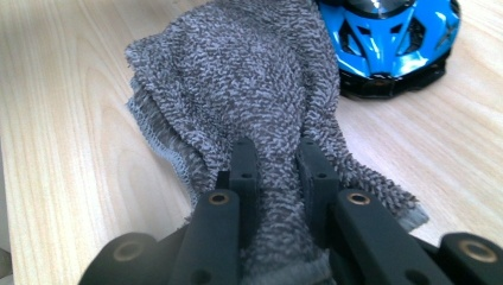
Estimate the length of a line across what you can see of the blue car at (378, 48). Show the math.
Physical size: about 5.1 cm
Edges: (335, 48), (451, 48)
Size in the image = 451 - 335 = 116 px
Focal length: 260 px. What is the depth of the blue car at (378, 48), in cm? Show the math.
Distance from the camera = focal length * physical size / size in the image = 260 * 5.1 / 116 = 11.4 cm
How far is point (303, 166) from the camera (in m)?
0.080
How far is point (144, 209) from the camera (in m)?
0.131
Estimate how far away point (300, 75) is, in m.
0.108
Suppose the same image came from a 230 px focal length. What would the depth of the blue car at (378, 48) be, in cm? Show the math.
Distance from the camera = focal length * physical size / size in the image = 230 * 5.1 / 116 = 10.1 cm
